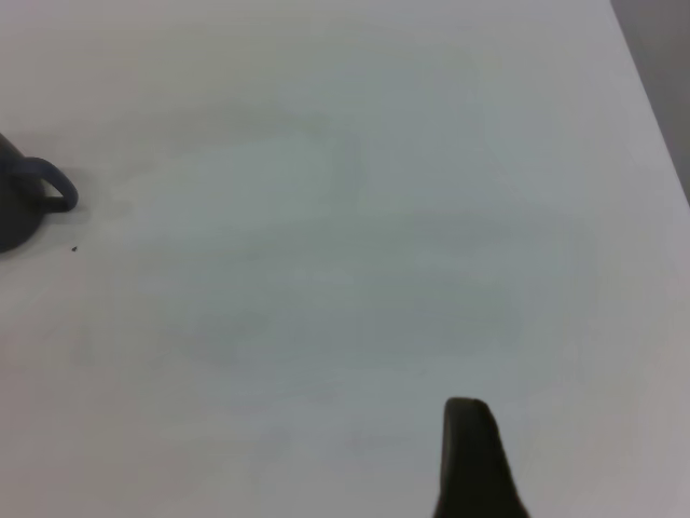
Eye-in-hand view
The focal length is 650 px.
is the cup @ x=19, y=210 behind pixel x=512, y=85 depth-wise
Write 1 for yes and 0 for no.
0
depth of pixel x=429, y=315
52.0 centimeters
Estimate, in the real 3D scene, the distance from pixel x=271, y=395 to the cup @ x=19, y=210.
25.7 centimeters
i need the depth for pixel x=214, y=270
54.4 centimeters
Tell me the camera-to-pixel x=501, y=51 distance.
66.6 centimeters
